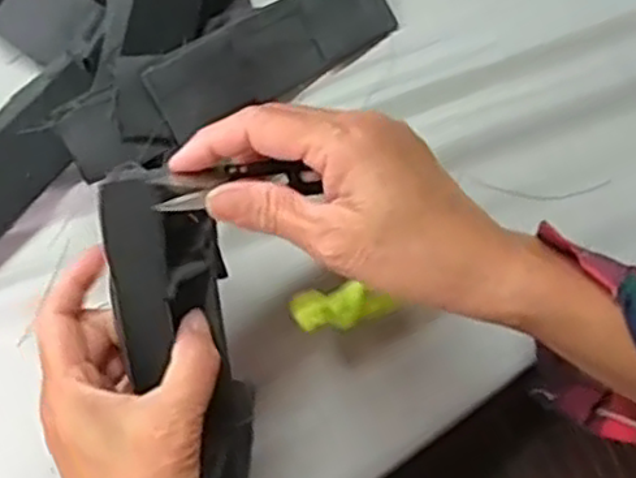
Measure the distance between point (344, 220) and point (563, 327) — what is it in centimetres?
9.5

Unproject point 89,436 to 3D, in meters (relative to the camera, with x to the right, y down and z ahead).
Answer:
(-0.089, 0.076, 0.334)

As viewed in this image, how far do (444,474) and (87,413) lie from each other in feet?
0.86

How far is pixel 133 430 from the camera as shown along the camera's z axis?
336 millimetres

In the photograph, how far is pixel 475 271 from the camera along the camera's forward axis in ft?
1.06

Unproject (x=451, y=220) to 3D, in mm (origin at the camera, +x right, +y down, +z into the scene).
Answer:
(52, -8, 327)

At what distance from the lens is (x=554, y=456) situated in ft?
1.69

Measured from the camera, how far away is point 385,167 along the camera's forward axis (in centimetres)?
32.5

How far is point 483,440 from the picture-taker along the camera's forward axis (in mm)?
528

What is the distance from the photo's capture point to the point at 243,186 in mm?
341

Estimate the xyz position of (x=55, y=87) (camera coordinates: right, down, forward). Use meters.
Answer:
(-0.141, -0.081, 0.442)

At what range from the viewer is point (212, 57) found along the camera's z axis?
44.0 centimetres

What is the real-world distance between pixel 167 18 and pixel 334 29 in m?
0.09

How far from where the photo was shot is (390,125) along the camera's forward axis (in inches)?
13.49

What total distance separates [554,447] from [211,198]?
29.1 cm

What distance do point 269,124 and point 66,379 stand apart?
0.439 feet

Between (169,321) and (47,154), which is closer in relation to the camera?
(169,321)

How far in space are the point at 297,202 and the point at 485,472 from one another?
266mm

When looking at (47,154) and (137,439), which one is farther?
(47,154)

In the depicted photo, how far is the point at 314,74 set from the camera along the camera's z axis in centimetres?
47.3
